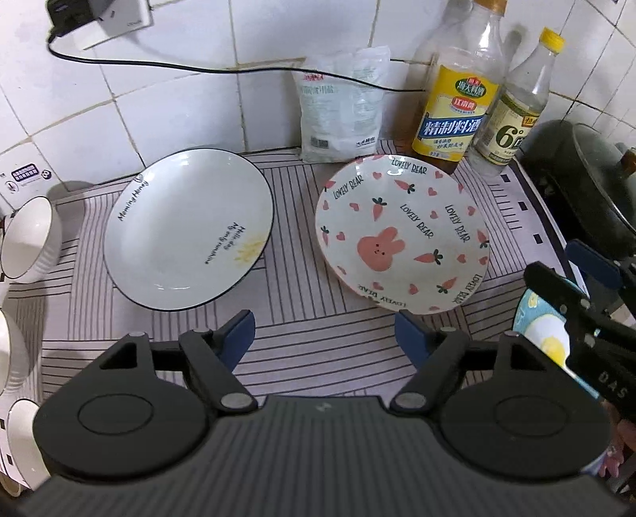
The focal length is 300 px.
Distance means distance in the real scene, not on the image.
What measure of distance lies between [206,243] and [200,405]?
0.891 ft

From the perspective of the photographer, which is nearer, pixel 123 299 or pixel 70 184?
pixel 123 299

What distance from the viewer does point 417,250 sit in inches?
12.86

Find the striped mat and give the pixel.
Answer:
[318,346]

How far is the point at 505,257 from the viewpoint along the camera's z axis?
1.101 ft

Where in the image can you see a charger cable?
(198, 69)

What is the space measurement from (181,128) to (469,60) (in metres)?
0.332

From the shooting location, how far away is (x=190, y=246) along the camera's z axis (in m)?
0.304

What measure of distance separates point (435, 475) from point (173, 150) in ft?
1.326

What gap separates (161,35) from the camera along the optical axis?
0.196 meters

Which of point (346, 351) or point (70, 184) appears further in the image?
point (70, 184)

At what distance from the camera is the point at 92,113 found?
24.1 centimetres

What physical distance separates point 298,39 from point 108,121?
23.9cm

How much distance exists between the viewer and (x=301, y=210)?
33.8 cm

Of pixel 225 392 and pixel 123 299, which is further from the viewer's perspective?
pixel 123 299

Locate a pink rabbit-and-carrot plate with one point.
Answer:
(401, 233)

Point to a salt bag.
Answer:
(342, 107)

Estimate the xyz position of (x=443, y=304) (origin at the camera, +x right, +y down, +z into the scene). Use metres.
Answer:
(0.119, 0.050, 0.274)

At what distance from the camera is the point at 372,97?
27.9 centimetres

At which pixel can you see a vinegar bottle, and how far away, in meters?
(517, 107), 0.277 meters

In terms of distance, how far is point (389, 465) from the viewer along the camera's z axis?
43 millimetres

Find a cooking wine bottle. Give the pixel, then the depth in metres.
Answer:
[456, 96], 0.265 metres

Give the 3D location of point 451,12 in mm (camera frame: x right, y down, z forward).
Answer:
(137, -256, 215)
